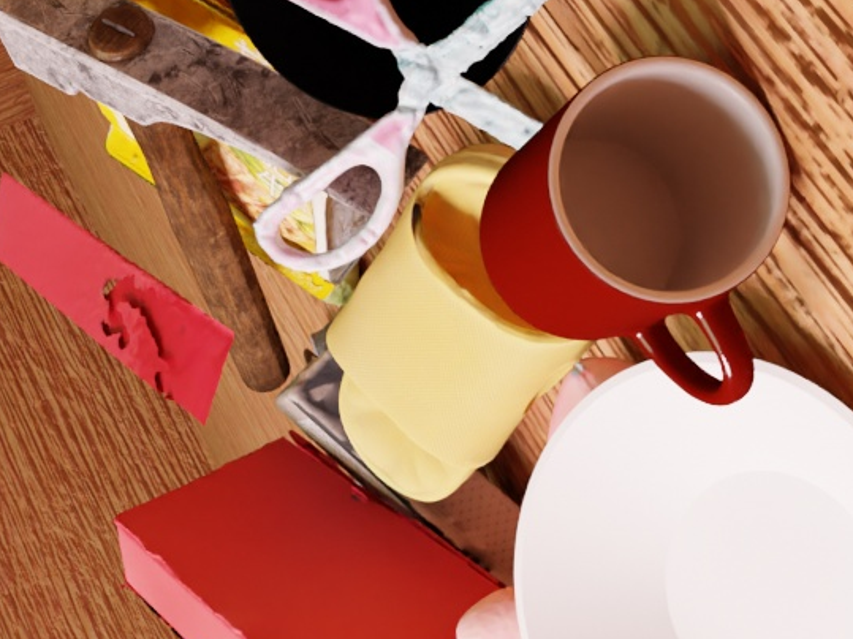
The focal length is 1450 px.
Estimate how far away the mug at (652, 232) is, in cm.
45.8
